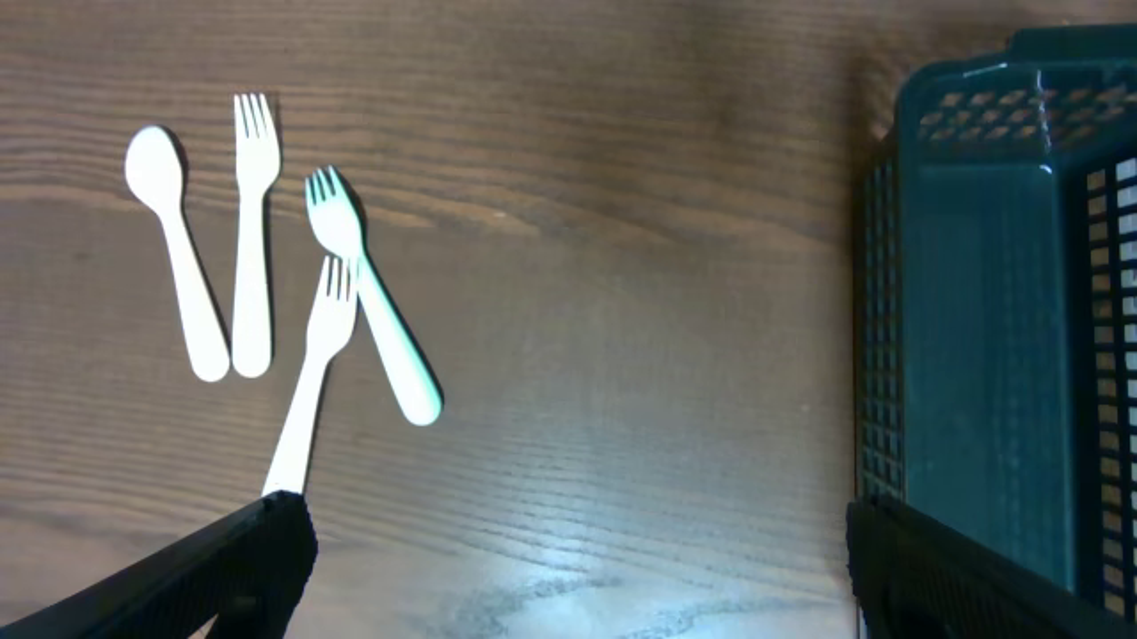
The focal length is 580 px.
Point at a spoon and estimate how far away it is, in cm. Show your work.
Position in the image: (151, 153)
Edges: (139, 131), (224, 374)
Size in pixels = √((224 − 139)² + (374 − 131)²) = 257 px
True size ≈ 15.9 cm
Distance = focal length × true size / size in pixels = 580 × 15.9 / 257 = 35.9 cm
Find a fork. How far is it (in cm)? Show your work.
Position in the image: (258, 148)
Edges: (255, 377), (257, 95)
Size in pixels = √((257 − 255)² + (377 − 95)²) = 282 px
True size ≈ 16.9 cm
Distance = focal length × true size / size in pixels = 580 × 16.9 / 282 = 34.8 cm
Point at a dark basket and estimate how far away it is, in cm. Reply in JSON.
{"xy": [997, 242], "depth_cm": 29.4}
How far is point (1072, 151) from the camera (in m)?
0.277
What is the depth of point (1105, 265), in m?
0.267
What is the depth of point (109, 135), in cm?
35.3
